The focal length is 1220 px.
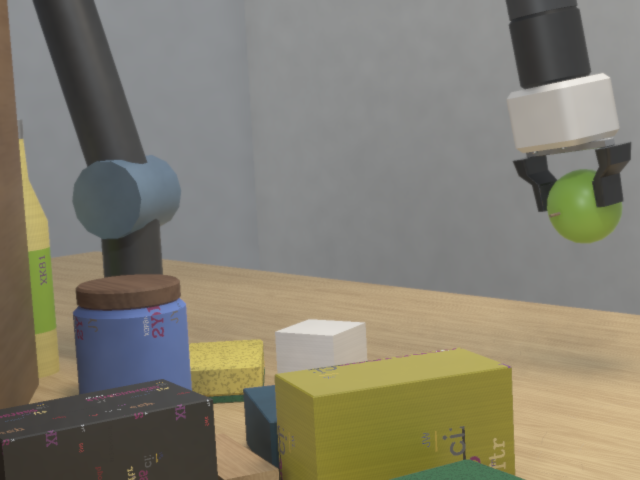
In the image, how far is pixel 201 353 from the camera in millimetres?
1023

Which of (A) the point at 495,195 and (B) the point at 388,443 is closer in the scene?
(B) the point at 388,443

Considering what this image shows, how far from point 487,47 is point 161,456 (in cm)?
290.2

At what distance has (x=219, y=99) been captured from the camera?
4.376 metres

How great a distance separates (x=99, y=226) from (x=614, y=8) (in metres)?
2.216

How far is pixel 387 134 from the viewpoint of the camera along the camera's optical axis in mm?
3834

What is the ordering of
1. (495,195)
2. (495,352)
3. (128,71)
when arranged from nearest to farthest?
(495,352)
(495,195)
(128,71)

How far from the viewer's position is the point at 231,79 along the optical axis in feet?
14.435

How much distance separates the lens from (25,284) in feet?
3.383

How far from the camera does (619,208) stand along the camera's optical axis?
0.987 m

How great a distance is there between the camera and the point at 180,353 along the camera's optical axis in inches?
35.94

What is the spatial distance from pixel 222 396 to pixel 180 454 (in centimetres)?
30.9

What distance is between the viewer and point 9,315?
938 mm

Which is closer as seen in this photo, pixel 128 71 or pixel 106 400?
pixel 106 400

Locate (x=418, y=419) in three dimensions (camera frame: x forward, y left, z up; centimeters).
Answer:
(71.1, -5.7, -10.4)

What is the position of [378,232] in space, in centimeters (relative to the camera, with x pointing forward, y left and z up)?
(392.8, -18.8, 2.4)

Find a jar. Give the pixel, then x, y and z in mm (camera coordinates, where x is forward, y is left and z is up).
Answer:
(130, 332), at (886, 138, -67)

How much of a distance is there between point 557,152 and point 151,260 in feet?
1.280
